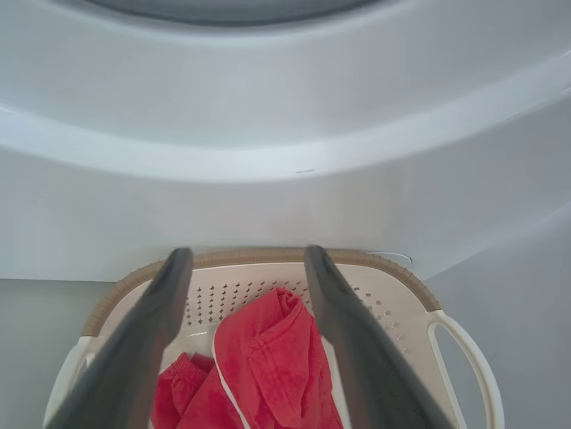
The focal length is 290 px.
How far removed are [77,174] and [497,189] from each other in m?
0.32

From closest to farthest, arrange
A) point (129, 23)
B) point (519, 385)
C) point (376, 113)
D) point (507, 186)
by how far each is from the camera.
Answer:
point (129, 23), point (376, 113), point (507, 186), point (519, 385)

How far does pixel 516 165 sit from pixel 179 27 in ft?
0.79

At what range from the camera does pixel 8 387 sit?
25.7 cm

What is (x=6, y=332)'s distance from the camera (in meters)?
0.28

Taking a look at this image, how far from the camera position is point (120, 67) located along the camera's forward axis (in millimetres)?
142

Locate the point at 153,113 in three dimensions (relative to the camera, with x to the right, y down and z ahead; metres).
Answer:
(-0.079, -0.060, 0.166)

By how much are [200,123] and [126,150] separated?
0.05 m

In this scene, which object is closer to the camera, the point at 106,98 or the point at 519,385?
the point at 106,98

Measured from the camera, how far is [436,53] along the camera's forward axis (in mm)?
159

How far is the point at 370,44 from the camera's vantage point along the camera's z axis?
0.506 feet

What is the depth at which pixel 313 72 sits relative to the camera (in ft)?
0.53

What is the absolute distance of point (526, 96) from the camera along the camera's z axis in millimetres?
173

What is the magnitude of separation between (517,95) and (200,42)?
17.3cm

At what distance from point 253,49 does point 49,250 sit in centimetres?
26.1

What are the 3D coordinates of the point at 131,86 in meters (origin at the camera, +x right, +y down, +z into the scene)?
(-0.084, -0.071, 0.151)

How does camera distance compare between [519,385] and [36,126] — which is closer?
[36,126]

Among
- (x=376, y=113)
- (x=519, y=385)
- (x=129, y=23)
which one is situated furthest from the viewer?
(x=519, y=385)

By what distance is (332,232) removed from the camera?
0.26 m

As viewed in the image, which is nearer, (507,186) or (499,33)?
(499,33)

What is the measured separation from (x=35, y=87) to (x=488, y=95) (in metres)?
0.25

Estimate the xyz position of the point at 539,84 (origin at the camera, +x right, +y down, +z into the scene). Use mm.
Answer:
(135, -69, 167)

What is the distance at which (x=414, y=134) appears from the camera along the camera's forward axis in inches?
7.34
